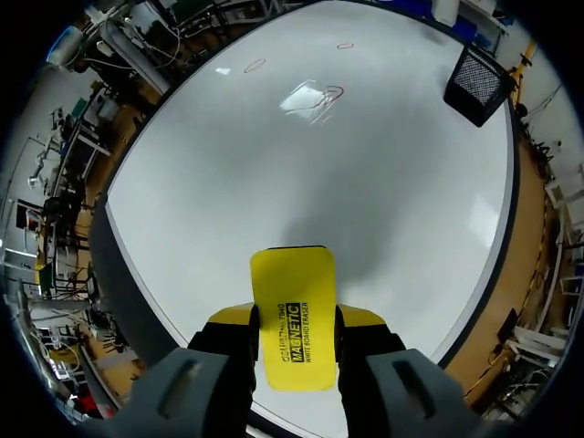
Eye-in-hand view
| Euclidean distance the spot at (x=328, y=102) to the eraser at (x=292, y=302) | 0.21 m |
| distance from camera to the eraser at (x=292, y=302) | 0.10 m |
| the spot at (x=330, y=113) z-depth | 0.19 m |
